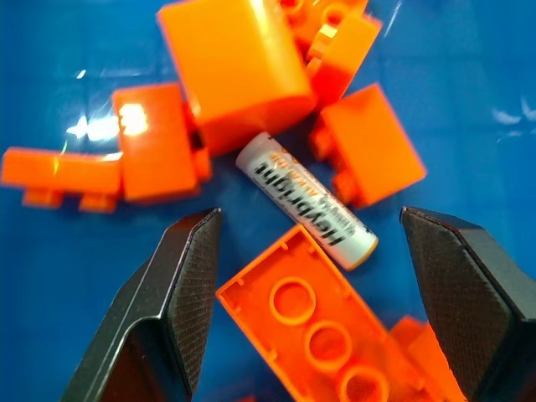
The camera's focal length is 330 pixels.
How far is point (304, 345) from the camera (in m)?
0.10
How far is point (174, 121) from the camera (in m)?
0.10
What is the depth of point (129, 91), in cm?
10.2
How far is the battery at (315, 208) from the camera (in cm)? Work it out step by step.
Physical size ~ 5.5 cm
Edges: (248, 144), (366, 258)
Size in the image = sqrt((366 - 248)**2 + (258 - 144)**2) = 164 px
Distance from the camera = focal length * physical size / size in the image = 330 * 5.5 / 164 = 11.1 cm
